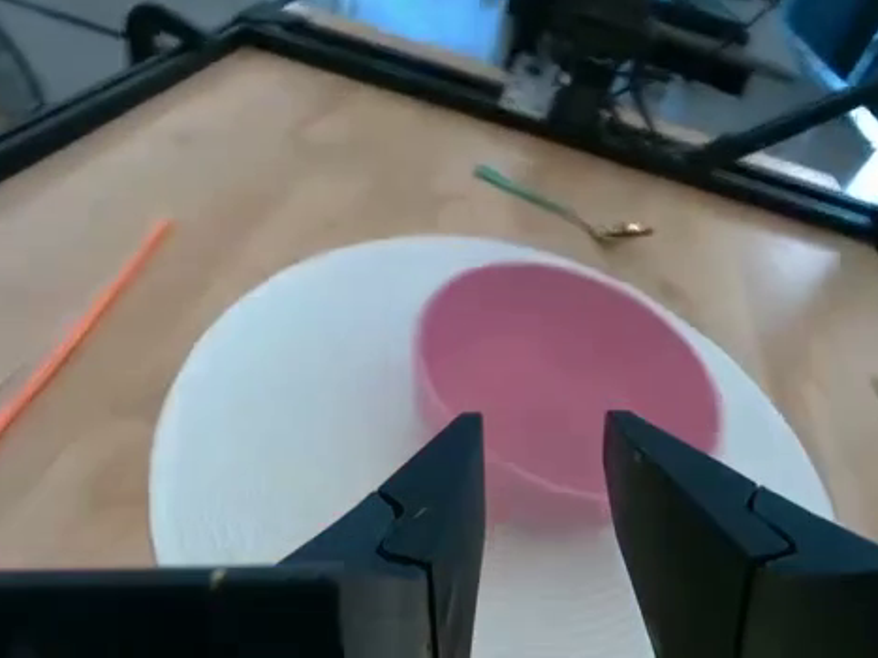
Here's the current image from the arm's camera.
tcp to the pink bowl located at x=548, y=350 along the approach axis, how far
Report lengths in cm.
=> 22.3 cm
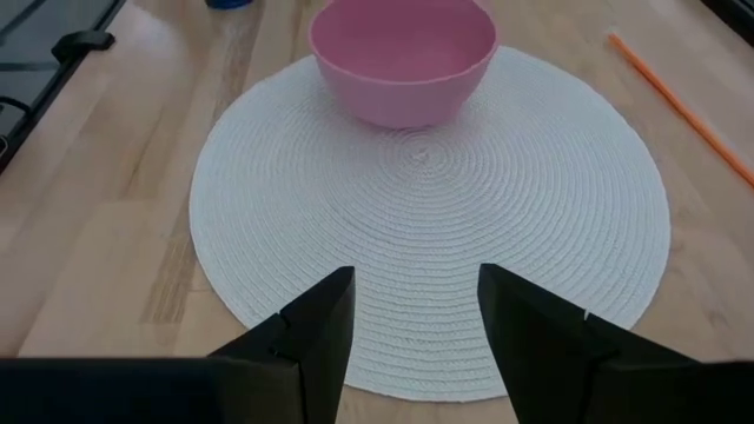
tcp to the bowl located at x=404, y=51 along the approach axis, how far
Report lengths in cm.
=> 30.1 cm
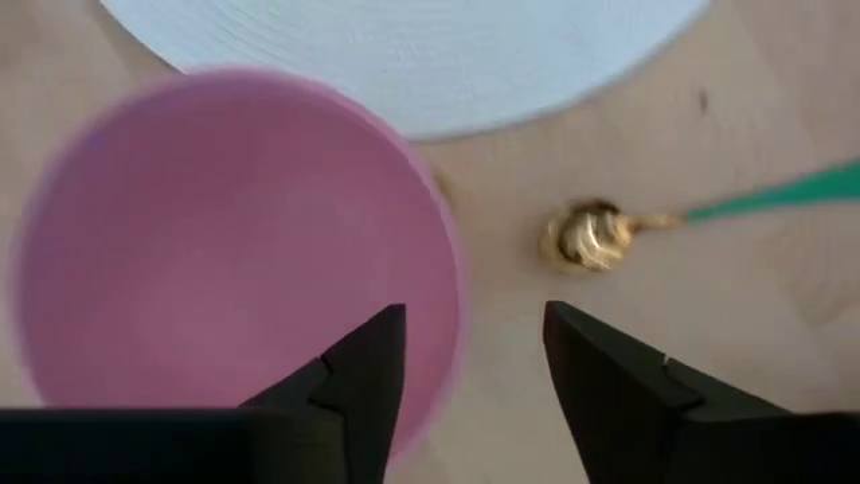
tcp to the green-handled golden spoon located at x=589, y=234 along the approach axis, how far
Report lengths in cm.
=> 10.0 cm
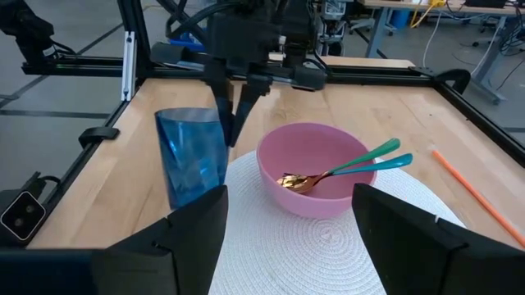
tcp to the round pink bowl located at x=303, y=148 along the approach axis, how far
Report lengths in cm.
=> 27.9 cm
